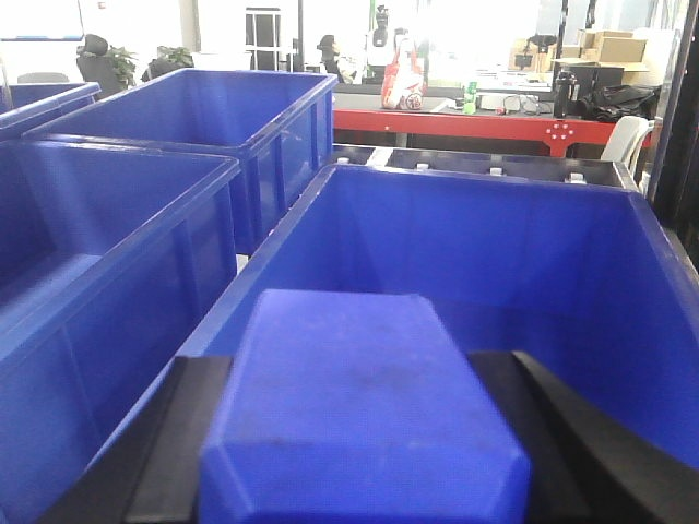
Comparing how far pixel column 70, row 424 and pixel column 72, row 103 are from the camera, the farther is pixel column 72, row 103.
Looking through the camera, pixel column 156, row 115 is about 102.2 cm away.
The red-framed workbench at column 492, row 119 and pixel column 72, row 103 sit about 132.4 cm from each other.
